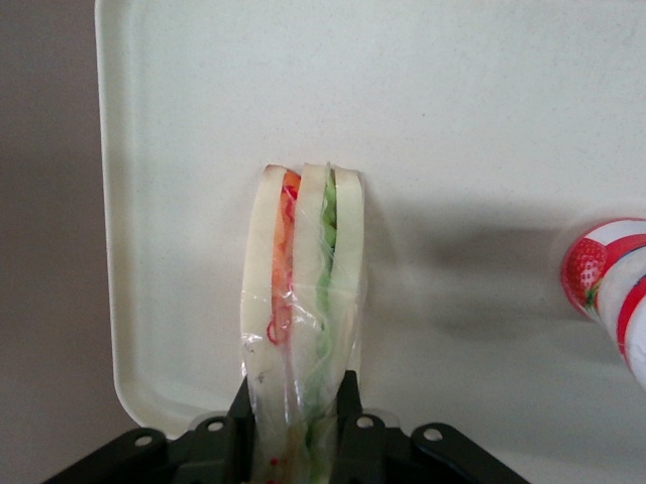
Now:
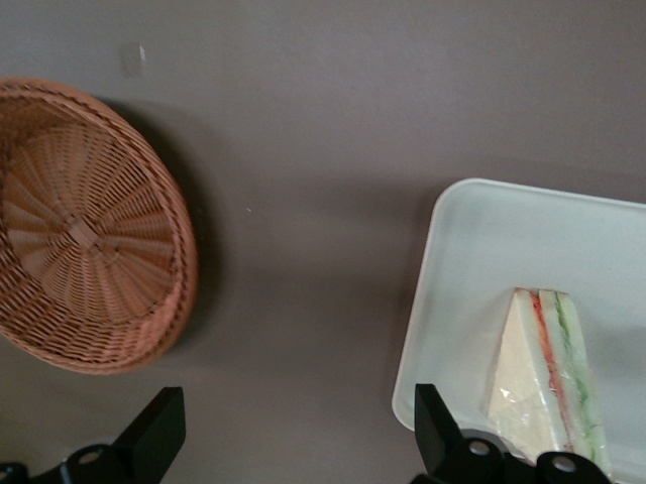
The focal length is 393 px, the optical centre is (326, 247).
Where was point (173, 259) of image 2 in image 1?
out of view
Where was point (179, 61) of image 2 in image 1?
out of view
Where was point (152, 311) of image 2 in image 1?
out of view
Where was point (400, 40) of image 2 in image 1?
out of view
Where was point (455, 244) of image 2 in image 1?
[160, 90]
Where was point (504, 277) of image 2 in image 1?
[248, 147]
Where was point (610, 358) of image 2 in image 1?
[447, 291]
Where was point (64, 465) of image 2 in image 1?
on the gripper
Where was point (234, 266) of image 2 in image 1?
out of view
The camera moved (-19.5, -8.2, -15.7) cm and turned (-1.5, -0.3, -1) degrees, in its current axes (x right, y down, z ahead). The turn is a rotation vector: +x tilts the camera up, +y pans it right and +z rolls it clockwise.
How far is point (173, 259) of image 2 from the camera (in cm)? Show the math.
Same point in image 1: out of view, so can't triangulate
Estimated depth ≈ 39.8 cm
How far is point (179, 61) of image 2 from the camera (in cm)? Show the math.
Same point in image 1: out of view, so can't triangulate
Estimated depth ≈ 35.2 cm
